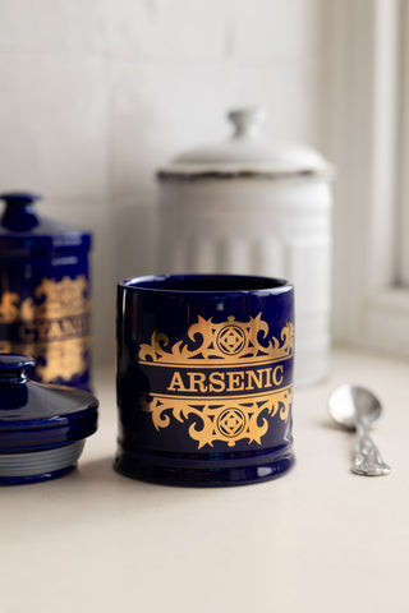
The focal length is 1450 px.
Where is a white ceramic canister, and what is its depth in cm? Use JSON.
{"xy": [254, 224], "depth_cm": 94.1}
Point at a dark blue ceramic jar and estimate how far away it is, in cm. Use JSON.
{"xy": [205, 379], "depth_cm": 71.9}
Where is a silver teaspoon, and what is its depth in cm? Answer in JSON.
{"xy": [359, 420], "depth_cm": 83.6}
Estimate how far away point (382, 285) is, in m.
1.120
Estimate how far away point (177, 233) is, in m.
0.962
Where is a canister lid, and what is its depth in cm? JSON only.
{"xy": [247, 155], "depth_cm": 93.5}
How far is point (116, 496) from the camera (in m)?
0.721
